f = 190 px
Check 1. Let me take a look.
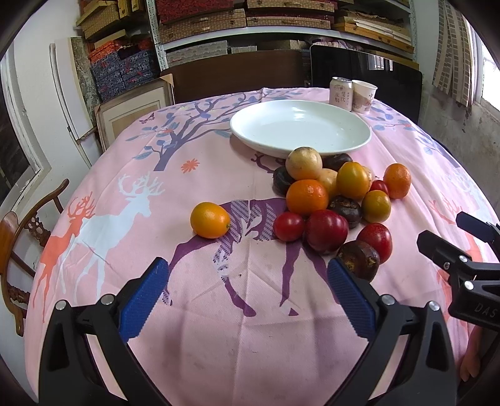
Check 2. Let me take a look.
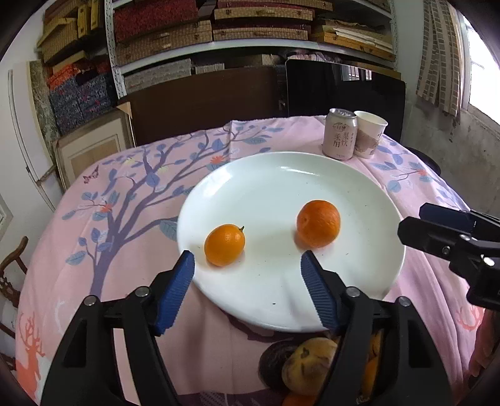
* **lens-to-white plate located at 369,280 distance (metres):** 0.146
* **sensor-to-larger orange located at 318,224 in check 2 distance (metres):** 0.170
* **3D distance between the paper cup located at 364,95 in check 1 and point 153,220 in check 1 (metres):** 0.538
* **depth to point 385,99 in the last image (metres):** 0.893
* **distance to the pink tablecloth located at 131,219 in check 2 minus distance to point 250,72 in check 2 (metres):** -0.597
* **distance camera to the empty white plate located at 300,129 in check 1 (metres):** 0.337
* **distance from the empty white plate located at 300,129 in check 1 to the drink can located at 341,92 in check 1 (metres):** 0.197
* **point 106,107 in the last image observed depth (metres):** 0.829
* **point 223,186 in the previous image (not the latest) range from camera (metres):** 0.251
